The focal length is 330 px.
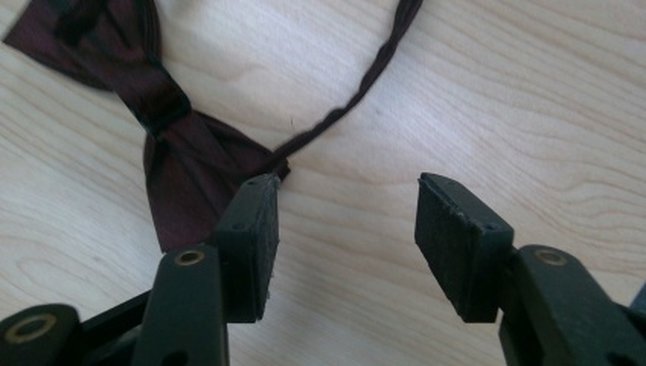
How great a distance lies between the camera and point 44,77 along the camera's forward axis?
5.51 inches

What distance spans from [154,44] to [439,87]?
119 millimetres

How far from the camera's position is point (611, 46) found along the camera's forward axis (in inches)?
5.36

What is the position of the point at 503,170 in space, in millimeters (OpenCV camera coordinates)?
(79, -6, 142)

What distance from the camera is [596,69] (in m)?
0.137

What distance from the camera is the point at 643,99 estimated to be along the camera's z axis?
0.138 meters

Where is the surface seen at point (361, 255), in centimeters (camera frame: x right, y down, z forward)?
(1.8, 3.2, 14.6)

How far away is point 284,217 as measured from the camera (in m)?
0.145

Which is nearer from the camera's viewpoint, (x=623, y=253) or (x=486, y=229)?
(x=486, y=229)

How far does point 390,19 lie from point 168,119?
0.096 metres

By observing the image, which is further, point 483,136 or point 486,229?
point 483,136

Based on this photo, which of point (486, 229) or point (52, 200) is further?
point (52, 200)

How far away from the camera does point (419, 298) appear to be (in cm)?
14.8

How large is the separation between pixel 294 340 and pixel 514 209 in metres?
0.114

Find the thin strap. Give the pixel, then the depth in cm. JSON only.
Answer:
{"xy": [369, 80], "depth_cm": 13.8}

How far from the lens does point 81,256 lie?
0.148 meters

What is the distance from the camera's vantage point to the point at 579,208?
0.471 ft

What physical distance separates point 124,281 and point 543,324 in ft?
0.520
